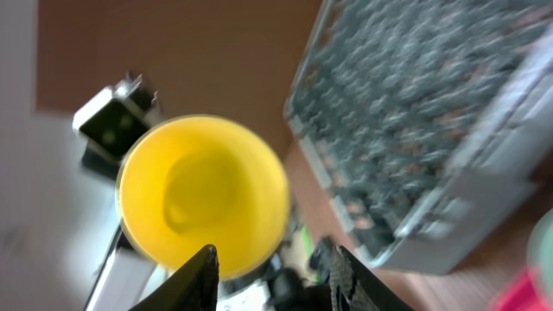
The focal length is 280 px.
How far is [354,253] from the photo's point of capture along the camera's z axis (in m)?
0.528

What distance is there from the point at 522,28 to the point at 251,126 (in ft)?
2.232

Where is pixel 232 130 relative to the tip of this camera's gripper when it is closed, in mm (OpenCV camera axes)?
(-20, -46, 39)

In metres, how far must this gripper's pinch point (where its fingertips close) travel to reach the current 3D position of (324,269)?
0.539

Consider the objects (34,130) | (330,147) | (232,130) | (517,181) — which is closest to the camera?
(232,130)

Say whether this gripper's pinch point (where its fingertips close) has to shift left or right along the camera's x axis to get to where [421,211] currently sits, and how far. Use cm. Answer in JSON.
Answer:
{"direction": "right", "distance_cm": 15.3}

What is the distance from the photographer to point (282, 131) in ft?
3.036

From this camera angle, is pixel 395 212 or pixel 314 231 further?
pixel 314 231

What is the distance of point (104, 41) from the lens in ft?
2.320

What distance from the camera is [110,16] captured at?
2.249 ft

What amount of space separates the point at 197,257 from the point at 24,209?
97.80 inches

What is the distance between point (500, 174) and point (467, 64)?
0.545ft

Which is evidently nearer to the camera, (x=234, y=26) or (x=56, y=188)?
(x=234, y=26)

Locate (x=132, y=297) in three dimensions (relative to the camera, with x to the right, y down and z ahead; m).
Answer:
(-0.173, 0.175, 0.340)

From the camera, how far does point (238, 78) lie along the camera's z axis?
0.818m

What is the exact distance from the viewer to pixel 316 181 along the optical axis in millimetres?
720

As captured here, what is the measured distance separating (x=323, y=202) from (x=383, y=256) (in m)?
0.339

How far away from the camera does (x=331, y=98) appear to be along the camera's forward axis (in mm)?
631

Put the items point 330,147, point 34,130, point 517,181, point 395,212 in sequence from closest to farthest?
point 517,181 < point 395,212 < point 330,147 < point 34,130

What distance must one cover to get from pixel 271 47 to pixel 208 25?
0.180m

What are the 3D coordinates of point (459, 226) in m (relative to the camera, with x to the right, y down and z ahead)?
(0.203, 0.079, 0.304)

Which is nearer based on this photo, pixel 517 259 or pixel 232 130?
pixel 232 130

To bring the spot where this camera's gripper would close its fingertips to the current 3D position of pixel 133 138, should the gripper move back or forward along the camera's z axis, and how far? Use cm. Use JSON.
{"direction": "forward", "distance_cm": 13.8}

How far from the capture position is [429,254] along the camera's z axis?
32.8cm

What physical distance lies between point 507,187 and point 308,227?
48.8cm

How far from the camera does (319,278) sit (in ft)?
1.948

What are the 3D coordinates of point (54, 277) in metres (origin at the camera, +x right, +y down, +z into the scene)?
(-1.705, 0.954, 2.152)
